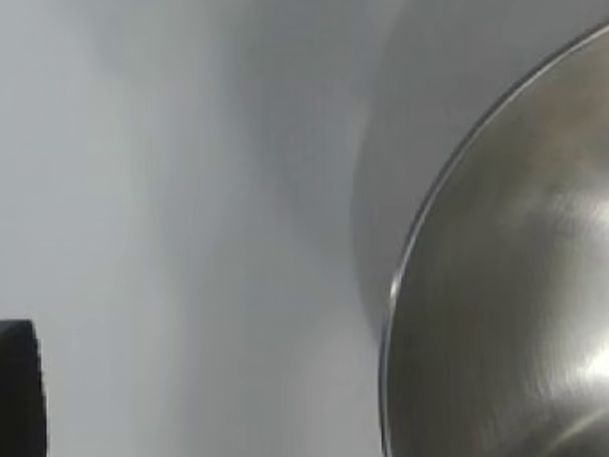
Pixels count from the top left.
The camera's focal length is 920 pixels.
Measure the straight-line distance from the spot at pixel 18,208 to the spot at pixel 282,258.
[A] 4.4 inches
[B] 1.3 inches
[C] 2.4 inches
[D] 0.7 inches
A

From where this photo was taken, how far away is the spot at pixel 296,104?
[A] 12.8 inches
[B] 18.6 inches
A

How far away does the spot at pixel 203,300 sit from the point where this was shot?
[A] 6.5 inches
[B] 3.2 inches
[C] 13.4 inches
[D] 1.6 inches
C

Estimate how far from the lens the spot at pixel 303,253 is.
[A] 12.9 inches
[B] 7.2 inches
A

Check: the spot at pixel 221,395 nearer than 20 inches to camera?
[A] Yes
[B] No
A

